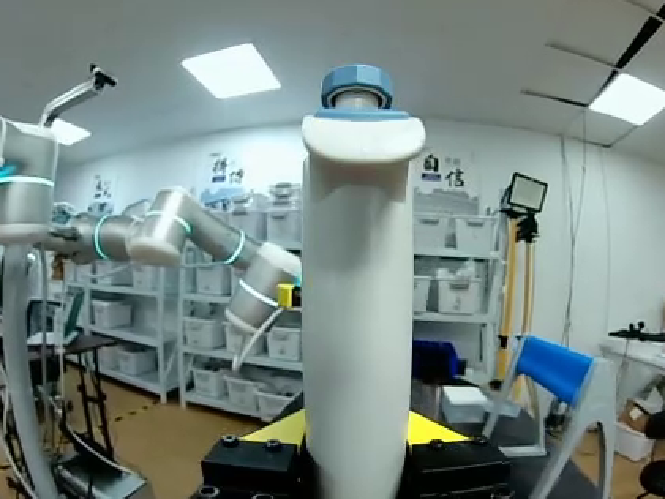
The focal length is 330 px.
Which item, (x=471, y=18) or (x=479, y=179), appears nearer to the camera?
(x=471, y=18)

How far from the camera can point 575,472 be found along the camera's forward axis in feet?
1.31

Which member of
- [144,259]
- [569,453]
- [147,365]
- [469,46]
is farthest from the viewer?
[147,365]

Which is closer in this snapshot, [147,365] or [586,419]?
[586,419]

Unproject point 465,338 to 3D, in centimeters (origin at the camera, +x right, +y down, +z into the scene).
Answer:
(105.5, 69.6, 243.6)

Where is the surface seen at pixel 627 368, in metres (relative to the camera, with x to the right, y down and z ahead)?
(2.616, 0.969, 1.938)

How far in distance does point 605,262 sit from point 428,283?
6.125ft

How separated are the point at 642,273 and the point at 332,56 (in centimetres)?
329.0

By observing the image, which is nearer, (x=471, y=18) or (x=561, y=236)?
(x=471, y=18)

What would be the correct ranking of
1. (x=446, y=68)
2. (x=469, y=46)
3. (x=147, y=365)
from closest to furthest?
(x=469, y=46), (x=446, y=68), (x=147, y=365)

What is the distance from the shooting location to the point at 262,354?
2.36 m

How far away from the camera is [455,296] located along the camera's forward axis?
197.4cm

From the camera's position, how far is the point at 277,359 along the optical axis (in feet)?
7.37

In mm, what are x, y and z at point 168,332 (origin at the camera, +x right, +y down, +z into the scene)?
(-1528, 716, 2740)

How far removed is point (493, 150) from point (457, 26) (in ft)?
4.40

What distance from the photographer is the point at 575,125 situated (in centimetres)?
224.1

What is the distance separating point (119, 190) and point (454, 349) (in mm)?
4035

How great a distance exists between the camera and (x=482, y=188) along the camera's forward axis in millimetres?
2587

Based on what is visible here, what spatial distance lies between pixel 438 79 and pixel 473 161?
0.81 m

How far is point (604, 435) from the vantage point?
0.26 m

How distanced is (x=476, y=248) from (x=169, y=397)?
9.170 feet

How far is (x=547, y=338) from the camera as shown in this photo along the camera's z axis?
2282mm

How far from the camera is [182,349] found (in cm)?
242.2
